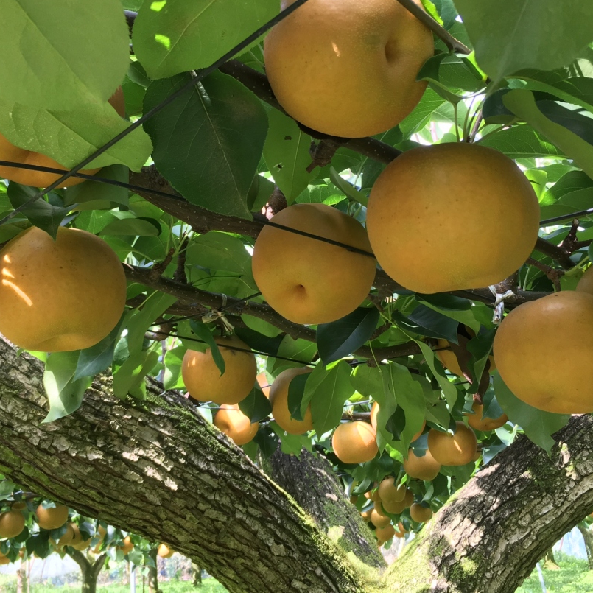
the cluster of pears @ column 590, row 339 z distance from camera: 62.3 cm.
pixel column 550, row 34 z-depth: 38.7 cm.
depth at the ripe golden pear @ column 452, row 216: 53.2 cm.
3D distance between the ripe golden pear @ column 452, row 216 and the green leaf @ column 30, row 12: 26.6 cm.
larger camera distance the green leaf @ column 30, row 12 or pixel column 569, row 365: Pixel column 569, row 365.
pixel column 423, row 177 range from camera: 54.4 cm.
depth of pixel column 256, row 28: 53.5 cm.
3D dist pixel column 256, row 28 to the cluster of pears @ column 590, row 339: 31.3 cm.
